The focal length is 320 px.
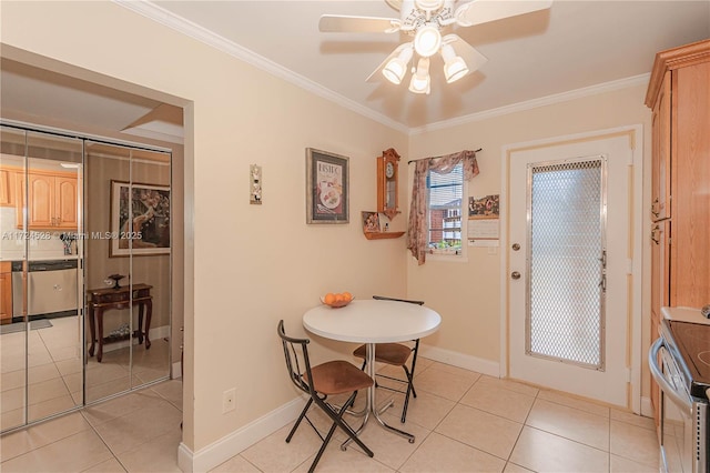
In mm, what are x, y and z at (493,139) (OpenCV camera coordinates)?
(1308, -919, 3047)

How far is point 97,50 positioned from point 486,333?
3444mm

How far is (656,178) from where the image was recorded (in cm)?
218

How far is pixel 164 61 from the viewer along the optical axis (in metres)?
1.70

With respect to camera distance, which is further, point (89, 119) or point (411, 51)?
point (89, 119)

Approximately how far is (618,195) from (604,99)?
0.76 meters

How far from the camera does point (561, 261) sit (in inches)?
106

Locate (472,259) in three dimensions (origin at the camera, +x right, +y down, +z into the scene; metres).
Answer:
(1.16, 0.22, 3.18)

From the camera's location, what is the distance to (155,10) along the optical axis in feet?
5.34

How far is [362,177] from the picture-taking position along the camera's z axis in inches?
119

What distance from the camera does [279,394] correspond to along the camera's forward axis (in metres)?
2.30

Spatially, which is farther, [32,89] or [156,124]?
[156,124]

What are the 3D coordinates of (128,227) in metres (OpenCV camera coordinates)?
(-2.02, -0.08, 2.87)

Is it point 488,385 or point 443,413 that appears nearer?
point 443,413

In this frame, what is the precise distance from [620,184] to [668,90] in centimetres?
86

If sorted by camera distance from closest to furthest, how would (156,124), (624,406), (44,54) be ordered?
(44,54), (624,406), (156,124)

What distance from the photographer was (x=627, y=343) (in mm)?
2445

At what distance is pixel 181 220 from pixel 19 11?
6.74 feet

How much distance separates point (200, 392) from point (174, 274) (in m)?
1.63

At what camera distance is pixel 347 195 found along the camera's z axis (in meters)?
2.83

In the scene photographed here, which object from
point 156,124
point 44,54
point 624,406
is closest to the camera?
point 44,54

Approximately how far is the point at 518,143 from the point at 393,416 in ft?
8.30

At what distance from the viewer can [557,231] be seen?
2.72m
